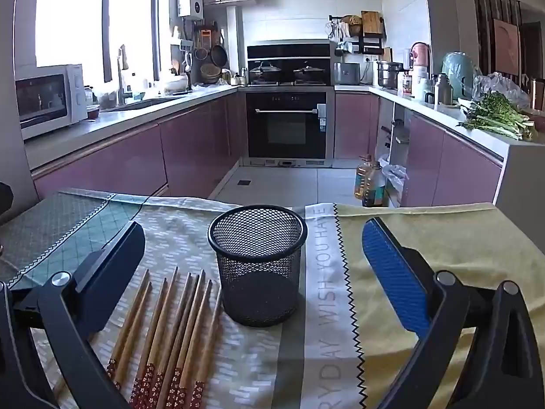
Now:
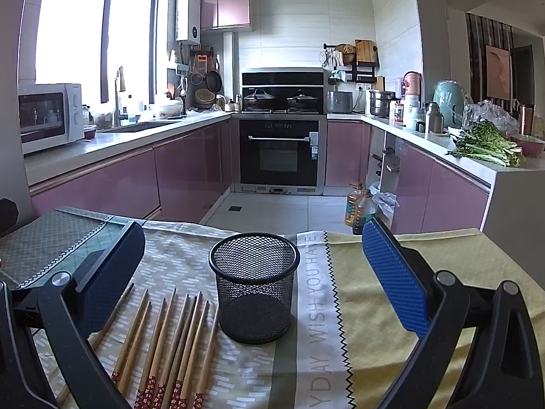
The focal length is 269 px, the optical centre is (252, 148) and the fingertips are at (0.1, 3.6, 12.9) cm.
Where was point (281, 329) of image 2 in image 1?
[288, 310]
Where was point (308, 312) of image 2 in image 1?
[317, 291]
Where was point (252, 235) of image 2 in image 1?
[256, 208]
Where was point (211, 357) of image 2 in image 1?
[214, 342]
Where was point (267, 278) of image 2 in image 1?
[271, 254]
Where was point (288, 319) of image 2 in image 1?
[296, 299]
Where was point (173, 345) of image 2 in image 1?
[173, 329]
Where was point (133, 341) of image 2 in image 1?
[131, 325]
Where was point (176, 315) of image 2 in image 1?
[177, 296]
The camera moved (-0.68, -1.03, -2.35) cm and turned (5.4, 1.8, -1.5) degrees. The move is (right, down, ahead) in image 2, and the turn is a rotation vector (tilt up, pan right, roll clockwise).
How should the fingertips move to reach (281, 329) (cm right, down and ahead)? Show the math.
Same point in image 1: (288, 310)
Lens distortion: too large to triangulate
Estimated depth ≈ 24.3 cm
Right of the camera ≈ 3.2 cm
Down from the camera ≈ 19.6 cm
From the fingertips = (right, down, depth) - fingertips = (3.2, 19.6, 24.3) - (0.1, 3.6, 12.9) = (3.1, 16.0, 11.4) cm
Between the fingers? no
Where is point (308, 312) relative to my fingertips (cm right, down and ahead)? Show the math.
Same point in image 1: (317, 291)
Lens distortion: too large to triangulate
Estimated depth ≈ 27.6 cm
Right of the camera ≈ 6.7 cm
Down from the camera ≈ 19.8 cm
From the fingertips = (right, down, depth) - fingertips = (6.7, 19.8, 27.6) - (0.1, 3.6, 12.9) = (6.6, 16.2, 14.7) cm
Between the fingers? no
